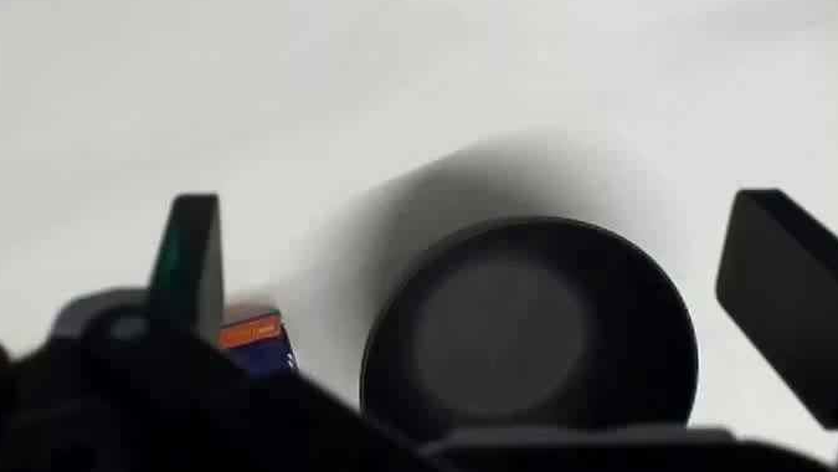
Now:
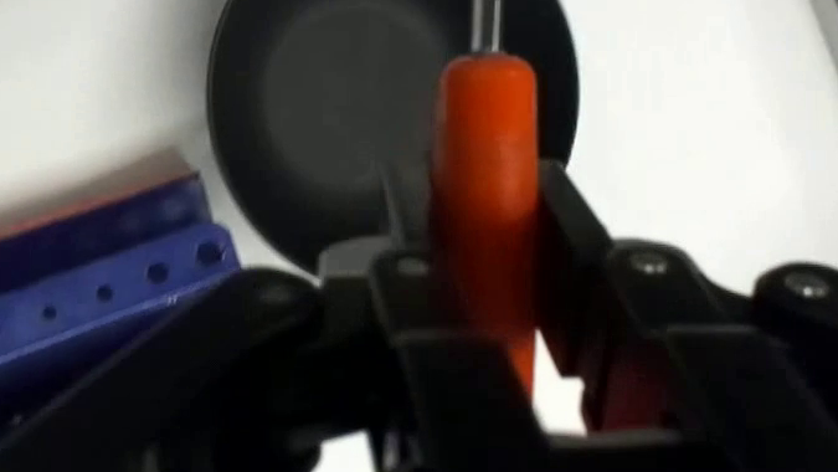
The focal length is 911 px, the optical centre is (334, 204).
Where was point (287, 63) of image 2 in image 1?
[440, 309]
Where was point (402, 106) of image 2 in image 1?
[538, 358]
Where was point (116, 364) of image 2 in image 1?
on the gripper
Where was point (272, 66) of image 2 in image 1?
[426, 310]
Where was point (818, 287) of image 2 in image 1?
on the gripper
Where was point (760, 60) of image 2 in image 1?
out of view
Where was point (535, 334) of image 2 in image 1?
on the gripper
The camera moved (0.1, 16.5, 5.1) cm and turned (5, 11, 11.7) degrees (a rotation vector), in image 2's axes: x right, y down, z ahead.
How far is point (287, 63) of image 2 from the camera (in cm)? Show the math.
Same point in image 1: (440, 309)
Lens distortion: small
Without the rotation = (440, 309) rotated by (-5, -11, -11.7) degrees = (293, 383)
Disparity in y = 383 - 63 = 320 px
Pixels from centre = 383 - 204 = 179 px
Depth = (focal length · move down - pixels from centre · move ahead) / disparity = (911 · 16.5 - 179 · 5.1) / 320 = (15031.5 - 912.9) / 320 = 14118.6 / 320 = 44.1 cm
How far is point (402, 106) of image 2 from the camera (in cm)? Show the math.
Same point in image 1: (538, 358)
Lens distortion: small
Without the rotation = (538, 358) rotated by (-5, -11, -11.7) degrees = (397, 409)
Disparity in y = 409 - 106 = 303 px
Pixels from centre = 409 - 204 = 205 px
Depth = (focal length · move down - pixels from centre · move ahead) / disparity = (911 · 16.5 - 205 · 5.1) / 303 = (15031.5 - 1045.5) / 303 = 13986 / 303 = 46.2 cm
